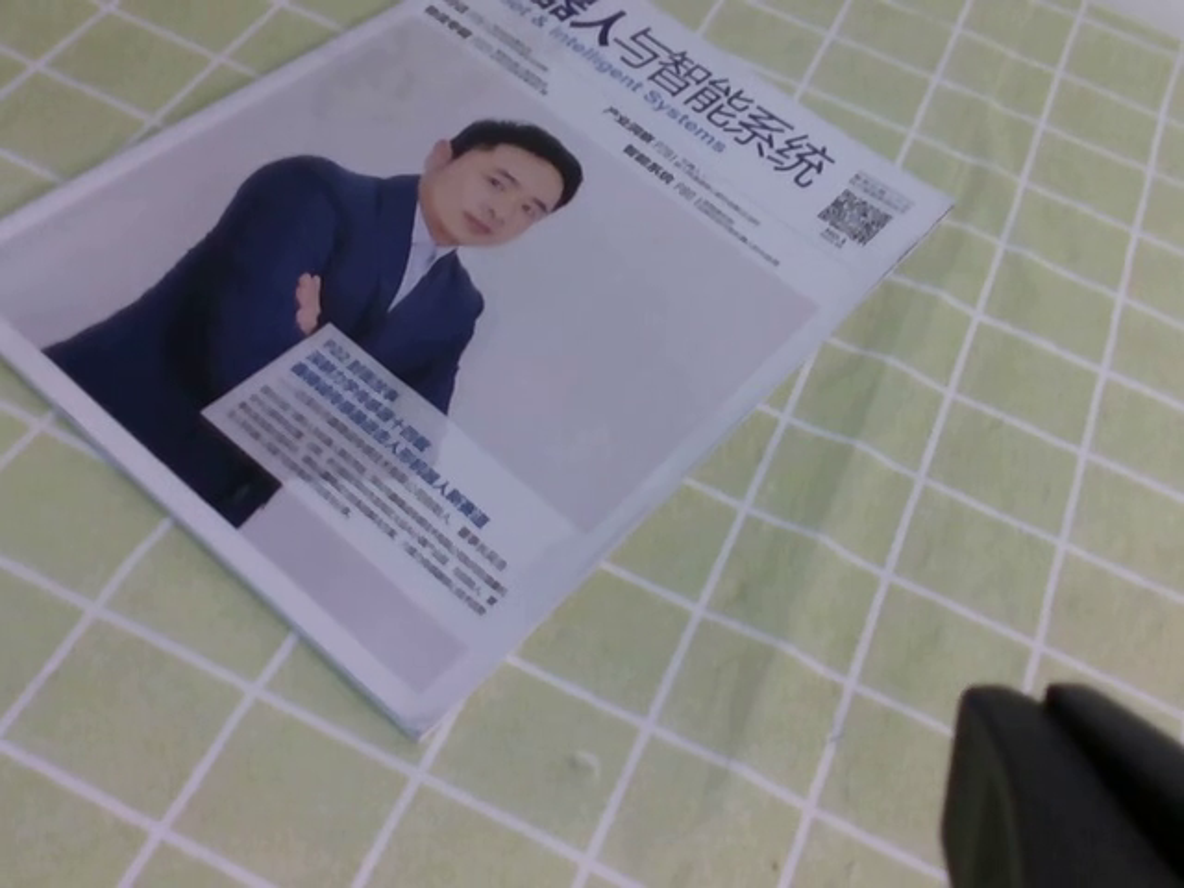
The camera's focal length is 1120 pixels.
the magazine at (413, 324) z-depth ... 36.7 centimeters
